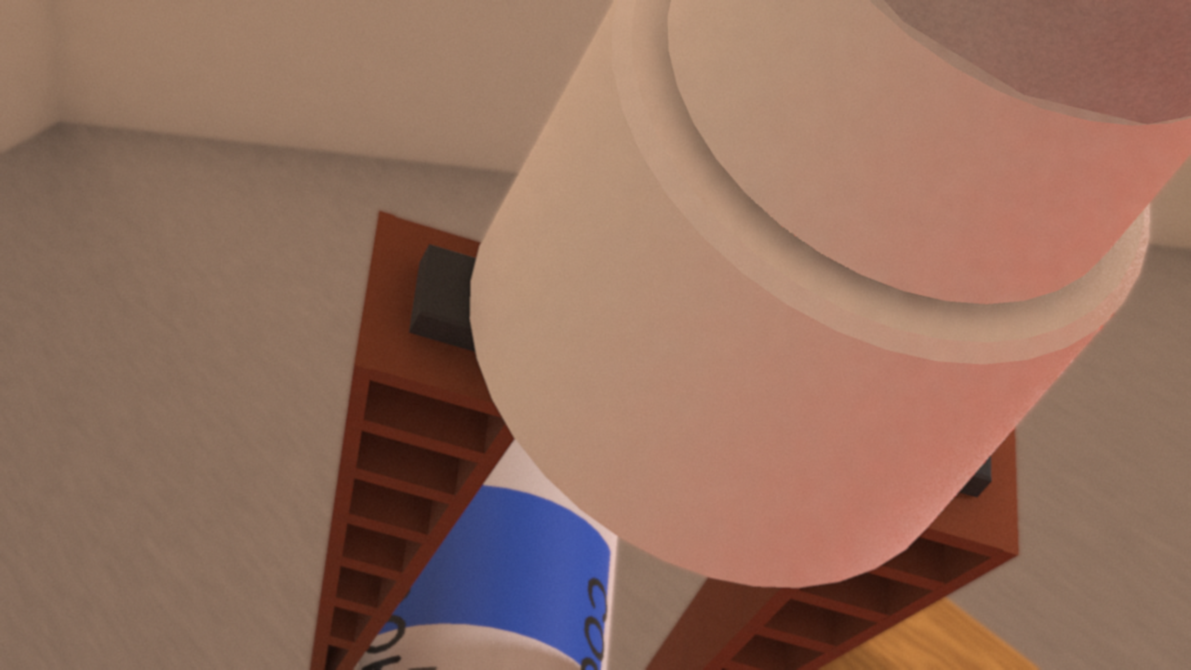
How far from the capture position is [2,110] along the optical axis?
427.3 centimetres

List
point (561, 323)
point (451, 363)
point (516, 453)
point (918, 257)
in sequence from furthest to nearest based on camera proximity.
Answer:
point (516, 453) → point (451, 363) → point (561, 323) → point (918, 257)

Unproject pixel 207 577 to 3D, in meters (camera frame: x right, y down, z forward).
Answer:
(-0.410, 0.256, 2.862)

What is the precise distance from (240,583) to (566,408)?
2.501 metres

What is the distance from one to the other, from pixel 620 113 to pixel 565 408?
0.049 m

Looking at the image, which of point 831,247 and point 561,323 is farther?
point 561,323

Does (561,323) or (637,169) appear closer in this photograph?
(637,169)

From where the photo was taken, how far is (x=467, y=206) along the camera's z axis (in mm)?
4094

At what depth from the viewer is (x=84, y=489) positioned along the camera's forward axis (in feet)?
10.070

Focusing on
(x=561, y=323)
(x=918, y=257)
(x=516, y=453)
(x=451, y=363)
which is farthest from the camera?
(x=516, y=453)

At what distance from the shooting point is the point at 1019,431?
330.7 centimetres

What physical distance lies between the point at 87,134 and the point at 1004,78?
4.180m

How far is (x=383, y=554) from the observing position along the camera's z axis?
46.2cm

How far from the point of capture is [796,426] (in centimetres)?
36.9

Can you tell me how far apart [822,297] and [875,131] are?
0.087 feet

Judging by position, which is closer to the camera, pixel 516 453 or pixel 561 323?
pixel 561 323

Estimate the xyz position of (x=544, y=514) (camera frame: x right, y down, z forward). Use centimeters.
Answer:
(-1.0, 3.4, 52.1)

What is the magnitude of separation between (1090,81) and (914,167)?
0.027m

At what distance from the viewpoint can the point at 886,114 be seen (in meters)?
0.333

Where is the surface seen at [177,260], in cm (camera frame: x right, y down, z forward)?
(-59.0, -10.6, 382.3)

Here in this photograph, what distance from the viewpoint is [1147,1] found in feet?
1.013

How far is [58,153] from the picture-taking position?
4296 millimetres
